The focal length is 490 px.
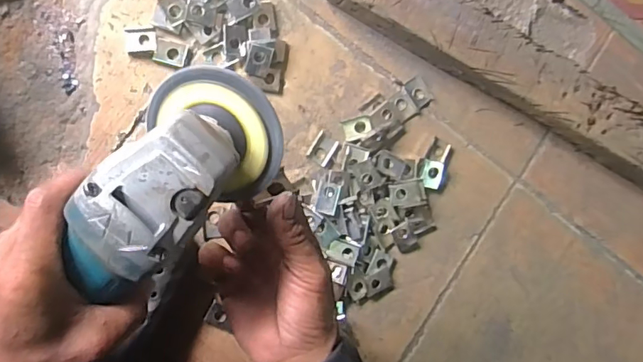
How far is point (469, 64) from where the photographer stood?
1.824 feet

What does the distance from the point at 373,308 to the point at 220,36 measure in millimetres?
356

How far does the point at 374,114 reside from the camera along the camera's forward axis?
0.57m

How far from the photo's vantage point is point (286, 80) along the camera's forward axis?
0.54 metres

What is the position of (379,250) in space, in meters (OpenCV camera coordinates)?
(0.064, 0.078, 0.582)

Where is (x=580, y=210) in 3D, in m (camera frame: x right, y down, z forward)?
(0.332, 0.036, 0.669)

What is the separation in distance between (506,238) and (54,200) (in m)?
0.53

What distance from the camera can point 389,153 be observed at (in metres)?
0.58

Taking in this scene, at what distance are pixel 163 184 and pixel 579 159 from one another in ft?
1.91

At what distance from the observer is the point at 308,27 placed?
546mm

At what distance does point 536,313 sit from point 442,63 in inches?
13.38

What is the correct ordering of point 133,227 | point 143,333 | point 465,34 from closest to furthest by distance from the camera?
point 133,227
point 143,333
point 465,34

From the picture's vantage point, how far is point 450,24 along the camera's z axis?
1.805 feet

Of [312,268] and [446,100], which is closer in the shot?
[312,268]

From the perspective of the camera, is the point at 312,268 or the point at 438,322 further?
the point at 438,322

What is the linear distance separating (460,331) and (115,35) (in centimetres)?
52.5

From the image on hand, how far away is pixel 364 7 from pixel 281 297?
0.34 metres

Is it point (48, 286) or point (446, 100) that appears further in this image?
point (446, 100)

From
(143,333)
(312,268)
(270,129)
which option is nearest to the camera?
(270,129)

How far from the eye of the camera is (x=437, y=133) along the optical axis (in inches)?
23.49

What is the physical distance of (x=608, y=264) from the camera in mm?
685

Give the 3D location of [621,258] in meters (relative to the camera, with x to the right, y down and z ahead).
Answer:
(0.392, 0.099, 0.692)

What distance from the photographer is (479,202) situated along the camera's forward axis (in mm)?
628
